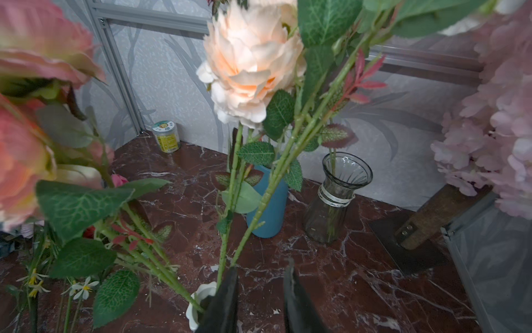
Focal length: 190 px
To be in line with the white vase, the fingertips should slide 3 inches to the left.
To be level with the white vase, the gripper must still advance 3 inches.
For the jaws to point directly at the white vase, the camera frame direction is down.
